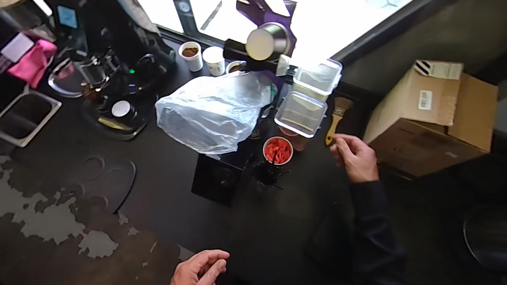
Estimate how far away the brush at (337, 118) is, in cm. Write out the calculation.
Edge pixels: (340, 97), (328, 146)
Real span parallel to the image plane: about 16.2 cm
Apparent span = sqrt((340 - 328)^2 + (146 - 97)^2) = 50 px
Focal length: about 230 px
Distance from the camera = focal length * real span / apparent span = 230 * 16.2 / 50 = 74.5 cm
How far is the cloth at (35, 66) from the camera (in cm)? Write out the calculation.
Edge pixels: (47, 40), (21, 80)
Real span parallel to the image plane: about 16.5 cm
Apparent span = sqrt((47 - 21)^2 + (80 - 40)^2) = 48 px
Distance from the camera = focal length * real span / apparent span = 230 * 16.5 / 48 = 79.1 cm
